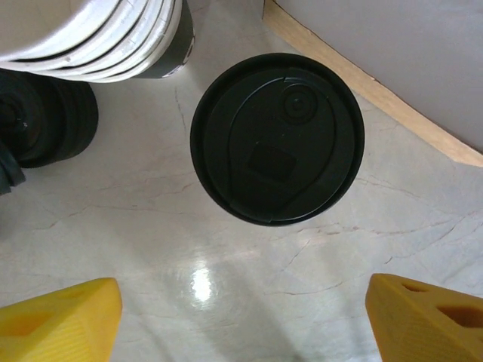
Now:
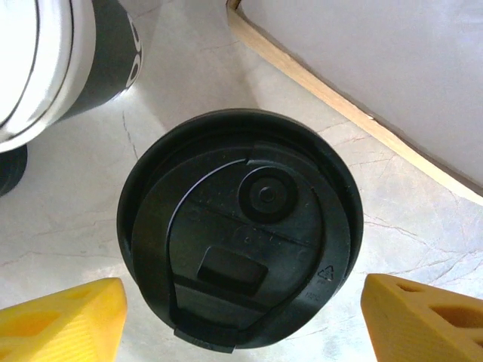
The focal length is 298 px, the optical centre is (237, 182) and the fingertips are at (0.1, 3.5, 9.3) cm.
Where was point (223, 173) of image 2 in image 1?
[268, 87]
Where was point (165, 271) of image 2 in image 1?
[226, 161]
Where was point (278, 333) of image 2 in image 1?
[301, 209]
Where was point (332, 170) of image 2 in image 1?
[342, 93]
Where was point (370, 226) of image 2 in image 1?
[378, 188]
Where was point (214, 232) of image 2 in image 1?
[261, 131]
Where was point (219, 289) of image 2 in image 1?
[261, 175]
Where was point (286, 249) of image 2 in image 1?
[309, 144]
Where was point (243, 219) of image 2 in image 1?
[280, 121]
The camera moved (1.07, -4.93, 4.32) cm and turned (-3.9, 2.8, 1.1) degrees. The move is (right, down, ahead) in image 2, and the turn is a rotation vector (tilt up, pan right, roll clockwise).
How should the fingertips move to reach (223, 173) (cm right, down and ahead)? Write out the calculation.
In image 1: (268, 87)
Lens distortion: small
Without the rotation = (268, 87) rotated by (3.9, -2.8, -1.1) degrees = (252, 64)
Disparity in y = 64 - 173 = -109 px
Pixels from centre = 64 - 182 = -118 px
Depth = (focal length * move down - pixels from centre * move ahead) / disparity = (298 * (-4.93) - (-118) * 4.32) / (-109) = (-1469.14 - (-509.76)) / (-109) = -959.38 / (-109) = 8.8 cm
Right of the camera = (x - centre x) * depth / focal length = (223 - 237) * 8.8 / 298 = -0.4 cm
Down from the camera = (y - centre y) * depth / focal length = (173 - 182) * 8.8 / 298 = -0.3 cm
Offset = (right, down, depth) - fingertips = (-0.4, -0.3, 8.8) - (0.1, 3.5, 9.3) = (-0.5, -3.8, -0.5) cm
Between the fingers? no
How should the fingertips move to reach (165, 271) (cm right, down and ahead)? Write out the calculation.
In image 1: (226, 161)
Lens distortion: small
Without the rotation = (226, 161) rotated by (3.9, -2.8, -1.1) degrees = (211, 141)
Disparity in y = 141 - 271 = -130 px
Pixels from centre = 141 - 182 = -41 px
Depth = (focal length * move down - pixels from centre * move ahead) / disparity = (298 * (-4.93) - (-41) * 4.32) / (-130) = (-1469.14 - (-177.12)) / (-130) = -1292.02 / (-130) = 9.9 cm
Right of the camera = (x - centre x) * depth / focal length = (165 - 237) * 9.9 / 298 = -2.4 cm
Down from the camera = (y - centre y) * depth / focal length = (271 - 182) * 9.9 / 298 = 3.0 cm
Offset = (right, down, depth) - fingertips = (-2.4, 3.0, 9.9) - (0.1, 3.5, 9.3) = (-2.5, -0.5, 0.6) cm
Between the fingers? maybe
